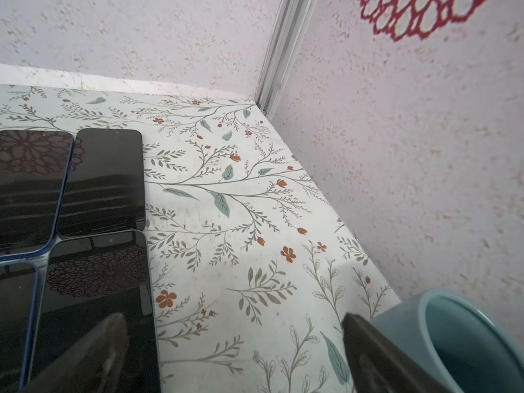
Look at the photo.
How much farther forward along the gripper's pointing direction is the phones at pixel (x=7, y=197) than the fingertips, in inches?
Approx. 4.6 inches
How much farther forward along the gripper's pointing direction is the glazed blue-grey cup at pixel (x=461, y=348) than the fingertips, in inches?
Approx. 1.9 inches
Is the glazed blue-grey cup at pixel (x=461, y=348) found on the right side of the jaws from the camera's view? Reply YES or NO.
YES
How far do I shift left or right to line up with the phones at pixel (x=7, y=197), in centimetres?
Left: 20.5 centimetres
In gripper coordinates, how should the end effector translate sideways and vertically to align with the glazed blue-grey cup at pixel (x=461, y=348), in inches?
Right: 6.8 inches, down: 3.4 inches
